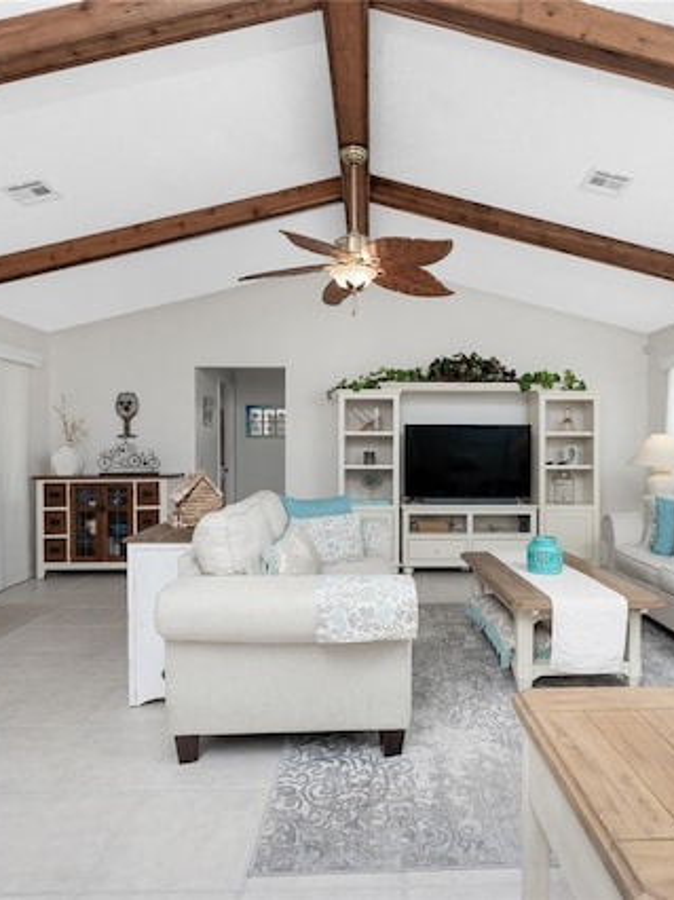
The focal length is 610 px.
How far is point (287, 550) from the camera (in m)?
2.96
